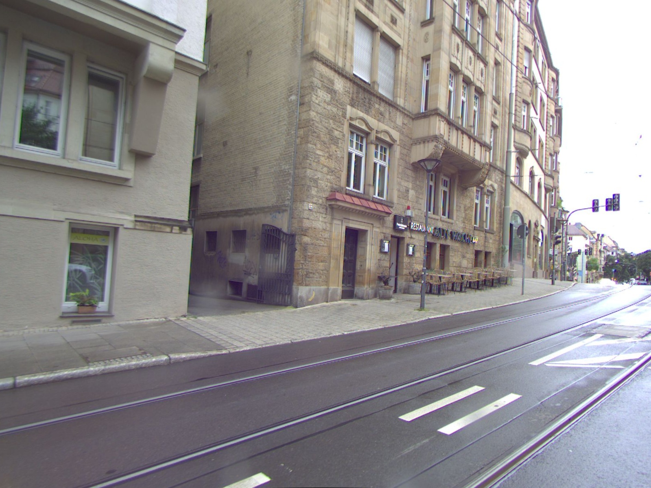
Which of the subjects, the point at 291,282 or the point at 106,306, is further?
the point at 291,282

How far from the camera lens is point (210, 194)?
50.6ft

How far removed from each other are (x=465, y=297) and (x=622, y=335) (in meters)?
6.69

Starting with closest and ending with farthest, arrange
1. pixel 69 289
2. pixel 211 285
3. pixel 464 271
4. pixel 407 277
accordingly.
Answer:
1. pixel 69 289
2. pixel 211 285
3. pixel 407 277
4. pixel 464 271

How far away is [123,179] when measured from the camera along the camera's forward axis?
8196mm

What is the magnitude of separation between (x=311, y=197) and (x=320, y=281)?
94.8 inches

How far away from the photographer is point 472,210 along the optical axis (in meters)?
21.5

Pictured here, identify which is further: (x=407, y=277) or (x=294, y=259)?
(x=407, y=277)

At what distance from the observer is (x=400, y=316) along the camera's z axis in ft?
33.1

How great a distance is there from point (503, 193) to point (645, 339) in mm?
16598

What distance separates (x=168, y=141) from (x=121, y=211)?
181cm

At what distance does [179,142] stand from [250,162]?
4.54 m

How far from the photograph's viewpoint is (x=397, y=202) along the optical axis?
15.0 meters

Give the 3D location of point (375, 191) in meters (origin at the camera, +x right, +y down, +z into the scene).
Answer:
(1.80, -1.81, 14.50)

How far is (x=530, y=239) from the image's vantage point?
101ft

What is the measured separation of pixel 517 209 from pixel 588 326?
20.0 meters

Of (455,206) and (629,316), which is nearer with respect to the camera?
(629,316)

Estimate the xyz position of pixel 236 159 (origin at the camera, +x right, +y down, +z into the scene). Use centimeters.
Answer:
(-314, -288, 1420)

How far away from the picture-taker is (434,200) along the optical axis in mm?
17450

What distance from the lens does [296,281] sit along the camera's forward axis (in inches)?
445

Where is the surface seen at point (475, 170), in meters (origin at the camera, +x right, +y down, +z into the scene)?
(6.89, -3.25, 18.45)

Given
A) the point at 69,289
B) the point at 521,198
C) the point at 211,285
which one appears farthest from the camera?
the point at 521,198

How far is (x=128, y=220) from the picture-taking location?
817 cm
